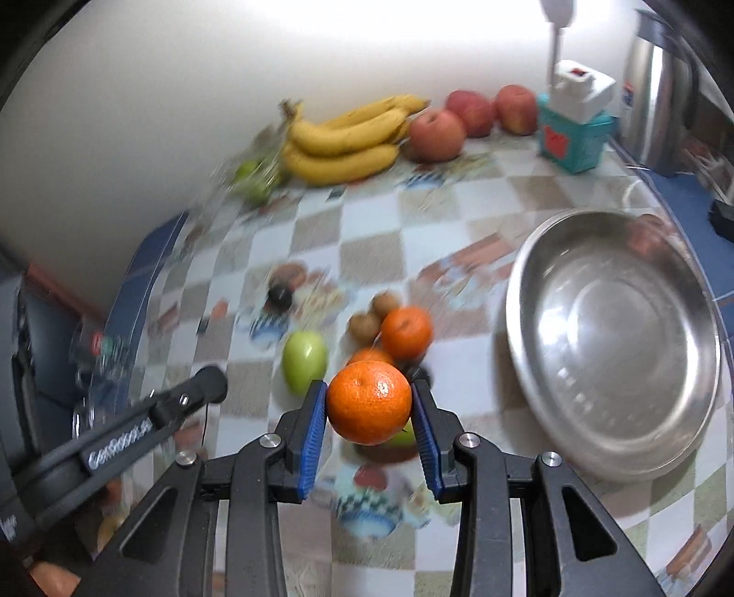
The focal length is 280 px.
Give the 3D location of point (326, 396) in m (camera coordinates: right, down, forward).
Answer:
(-0.016, 0.032, 0.109)

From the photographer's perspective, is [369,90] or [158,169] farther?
[158,169]

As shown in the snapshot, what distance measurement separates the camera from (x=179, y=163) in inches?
17.03

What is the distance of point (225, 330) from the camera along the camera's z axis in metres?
0.30

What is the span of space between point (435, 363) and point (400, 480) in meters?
0.09

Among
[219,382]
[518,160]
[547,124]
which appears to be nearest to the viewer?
[219,382]

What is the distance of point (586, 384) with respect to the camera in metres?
0.16

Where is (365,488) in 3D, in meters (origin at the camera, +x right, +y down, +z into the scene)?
(0.000, 0.128, 0.182)

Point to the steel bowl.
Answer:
[613,348]

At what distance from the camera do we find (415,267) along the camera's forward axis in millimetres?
254

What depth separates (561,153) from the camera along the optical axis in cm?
23.8

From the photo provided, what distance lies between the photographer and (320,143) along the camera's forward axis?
313 millimetres

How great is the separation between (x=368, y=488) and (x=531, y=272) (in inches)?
8.19

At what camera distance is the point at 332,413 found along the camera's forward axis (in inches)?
4.11

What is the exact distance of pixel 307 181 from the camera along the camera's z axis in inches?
14.02

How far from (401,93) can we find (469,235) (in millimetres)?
288

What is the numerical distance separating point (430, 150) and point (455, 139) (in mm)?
34

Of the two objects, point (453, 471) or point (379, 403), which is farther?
point (379, 403)
